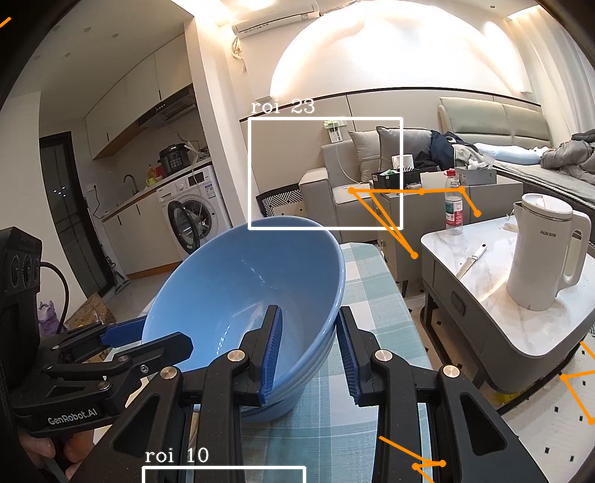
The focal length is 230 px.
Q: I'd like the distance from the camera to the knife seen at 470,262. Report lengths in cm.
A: 51.6 cm
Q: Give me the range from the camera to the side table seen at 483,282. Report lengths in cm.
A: 43.6 cm
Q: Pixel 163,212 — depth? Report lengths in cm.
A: 168.5 cm
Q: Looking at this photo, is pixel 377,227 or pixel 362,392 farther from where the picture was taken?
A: pixel 377,227
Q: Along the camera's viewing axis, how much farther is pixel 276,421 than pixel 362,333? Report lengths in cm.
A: 12.5 cm
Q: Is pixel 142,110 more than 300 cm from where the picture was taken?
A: no
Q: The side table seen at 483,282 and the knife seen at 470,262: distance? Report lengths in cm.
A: 9.5 cm
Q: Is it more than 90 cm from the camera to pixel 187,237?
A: yes
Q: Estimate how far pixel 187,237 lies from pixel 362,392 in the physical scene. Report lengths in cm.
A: 197.6 cm
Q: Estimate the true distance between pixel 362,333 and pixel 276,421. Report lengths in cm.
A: 21.6 cm
